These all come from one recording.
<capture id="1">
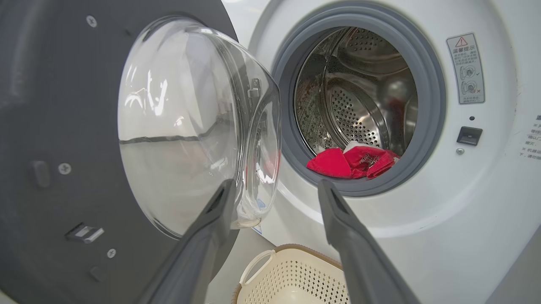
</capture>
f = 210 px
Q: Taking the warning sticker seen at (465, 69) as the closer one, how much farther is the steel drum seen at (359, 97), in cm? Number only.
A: 45.6
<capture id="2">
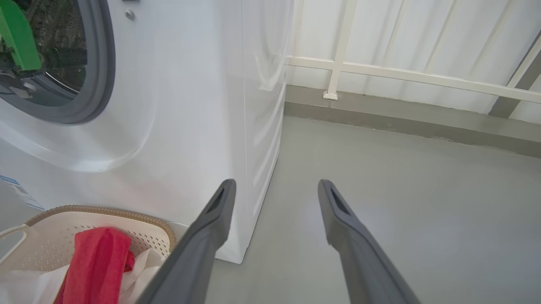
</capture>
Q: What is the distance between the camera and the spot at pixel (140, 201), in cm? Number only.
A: 35.7
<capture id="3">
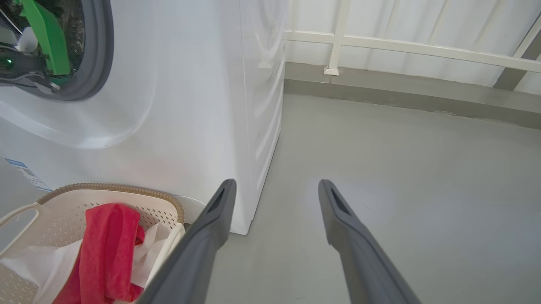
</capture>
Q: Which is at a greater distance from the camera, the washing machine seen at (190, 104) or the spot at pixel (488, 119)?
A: spot at pixel (488, 119)
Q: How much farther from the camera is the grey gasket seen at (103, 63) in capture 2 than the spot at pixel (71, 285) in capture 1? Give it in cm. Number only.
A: 9.0
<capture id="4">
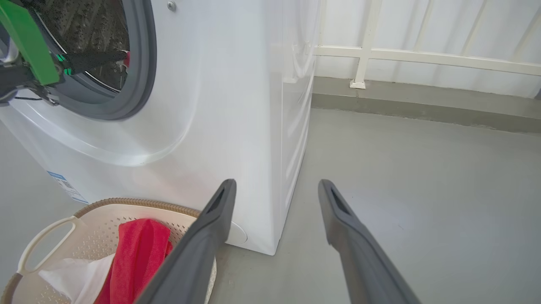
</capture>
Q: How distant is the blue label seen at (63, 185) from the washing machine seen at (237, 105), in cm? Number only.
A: 59.5
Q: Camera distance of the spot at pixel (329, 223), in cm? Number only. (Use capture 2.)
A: 8.7
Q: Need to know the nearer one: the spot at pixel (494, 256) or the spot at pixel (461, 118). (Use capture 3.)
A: spot at pixel (494, 256)
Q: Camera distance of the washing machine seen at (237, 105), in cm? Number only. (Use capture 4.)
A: 22.4
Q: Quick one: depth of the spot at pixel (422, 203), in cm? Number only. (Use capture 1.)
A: 32.0
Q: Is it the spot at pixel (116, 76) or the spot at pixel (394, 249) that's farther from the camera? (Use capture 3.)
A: spot at pixel (394, 249)
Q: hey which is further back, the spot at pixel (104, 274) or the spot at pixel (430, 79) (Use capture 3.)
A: spot at pixel (430, 79)
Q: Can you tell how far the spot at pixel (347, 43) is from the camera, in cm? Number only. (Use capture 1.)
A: 64.8
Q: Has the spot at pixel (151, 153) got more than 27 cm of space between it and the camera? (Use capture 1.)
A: No.
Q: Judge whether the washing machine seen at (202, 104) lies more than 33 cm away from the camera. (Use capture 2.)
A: No.
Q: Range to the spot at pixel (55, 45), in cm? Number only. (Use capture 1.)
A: 12.3
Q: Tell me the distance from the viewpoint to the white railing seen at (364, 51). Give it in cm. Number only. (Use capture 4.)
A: 92.0
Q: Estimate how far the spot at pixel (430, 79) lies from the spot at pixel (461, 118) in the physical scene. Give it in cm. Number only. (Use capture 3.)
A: 26.7
